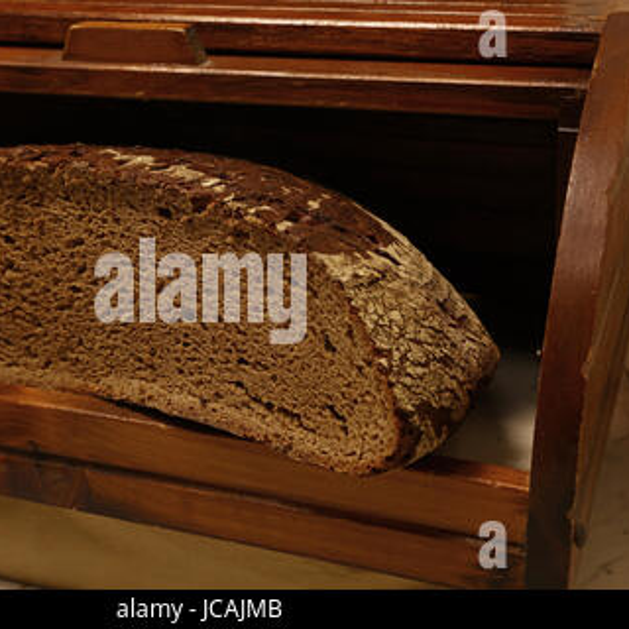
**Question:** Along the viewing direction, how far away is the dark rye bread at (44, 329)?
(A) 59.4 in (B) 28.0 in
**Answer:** (B) 28.0 in

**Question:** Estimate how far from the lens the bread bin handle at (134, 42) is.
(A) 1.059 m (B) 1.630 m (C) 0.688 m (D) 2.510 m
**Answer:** (C) 0.688 m

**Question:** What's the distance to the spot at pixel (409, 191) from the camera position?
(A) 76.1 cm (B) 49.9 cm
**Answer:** (A) 76.1 cm

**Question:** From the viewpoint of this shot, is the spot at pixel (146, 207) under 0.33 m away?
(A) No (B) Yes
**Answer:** (A) No

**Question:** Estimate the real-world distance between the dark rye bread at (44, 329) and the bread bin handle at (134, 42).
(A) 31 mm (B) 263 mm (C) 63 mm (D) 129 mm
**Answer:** (D) 129 mm

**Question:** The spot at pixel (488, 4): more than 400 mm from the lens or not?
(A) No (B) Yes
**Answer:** (B) Yes

